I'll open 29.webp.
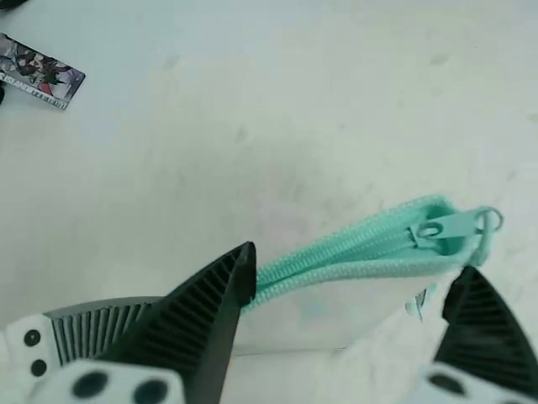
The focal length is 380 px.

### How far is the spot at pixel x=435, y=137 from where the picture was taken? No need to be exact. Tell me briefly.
The spot at pixel x=435, y=137 is at a depth of 0.32m.

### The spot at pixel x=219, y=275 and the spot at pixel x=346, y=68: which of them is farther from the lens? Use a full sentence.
In terms of distance to the camera, between the spot at pixel x=219, y=275 and the spot at pixel x=346, y=68 the larger belongs to the spot at pixel x=346, y=68.

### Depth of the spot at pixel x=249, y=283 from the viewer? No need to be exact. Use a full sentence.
The z-distance from the camera to the spot at pixel x=249, y=283 is 0.12m.

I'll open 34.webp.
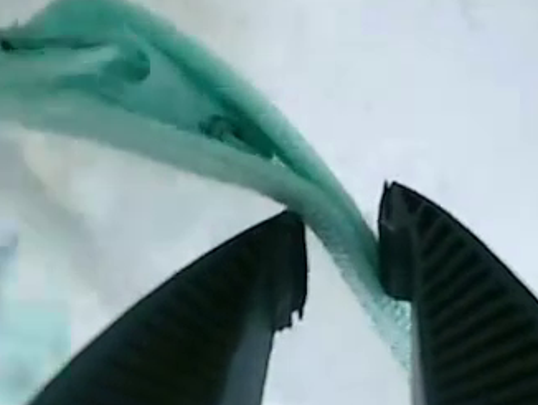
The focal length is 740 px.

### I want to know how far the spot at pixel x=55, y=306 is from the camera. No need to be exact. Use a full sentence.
The camera is separated from the spot at pixel x=55, y=306 by 0.28m.

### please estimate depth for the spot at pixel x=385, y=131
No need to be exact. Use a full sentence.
In camera coordinates, the spot at pixel x=385, y=131 has a depth of 0.34m.

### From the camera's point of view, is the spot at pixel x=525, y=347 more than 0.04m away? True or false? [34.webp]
true

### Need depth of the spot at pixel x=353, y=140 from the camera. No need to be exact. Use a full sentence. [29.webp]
The distance between the camera and the spot at pixel x=353, y=140 comes out to 0.33m.

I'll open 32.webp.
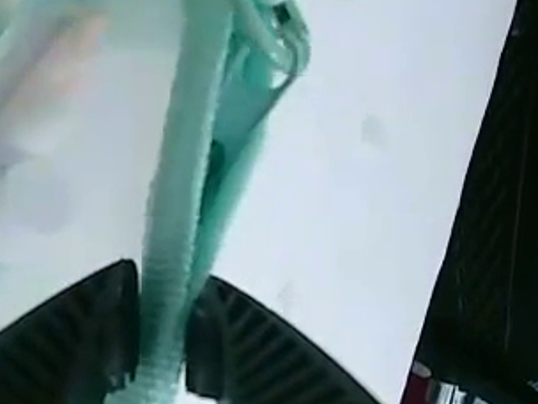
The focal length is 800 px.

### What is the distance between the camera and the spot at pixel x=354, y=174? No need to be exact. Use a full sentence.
The camera is separated from the spot at pixel x=354, y=174 by 0.42m.

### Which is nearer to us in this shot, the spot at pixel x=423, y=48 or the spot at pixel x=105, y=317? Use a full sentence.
Of the spot at pixel x=423, y=48 and the spot at pixel x=105, y=317, the one in front from the camera's view is the spot at pixel x=105, y=317.

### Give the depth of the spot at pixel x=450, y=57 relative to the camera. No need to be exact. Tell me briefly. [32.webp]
The depth of the spot at pixel x=450, y=57 is 0.43m.

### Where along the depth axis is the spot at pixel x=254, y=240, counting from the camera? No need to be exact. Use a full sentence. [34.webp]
From where the picture was taken, the spot at pixel x=254, y=240 is about 0.12m away.

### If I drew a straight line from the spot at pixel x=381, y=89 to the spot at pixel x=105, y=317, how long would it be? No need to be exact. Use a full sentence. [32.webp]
The direct distance between the spot at pixel x=381, y=89 and the spot at pixel x=105, y=317 works out to 0.31m.

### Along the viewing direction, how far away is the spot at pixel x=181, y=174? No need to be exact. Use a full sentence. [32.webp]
The picture puts the spot at pixel x=181, y=174 at a depth of 0.13m.

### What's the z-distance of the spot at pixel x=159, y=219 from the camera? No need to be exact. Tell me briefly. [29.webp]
The spot at pixel x=159, y=219 sits 0.34m from the camera.

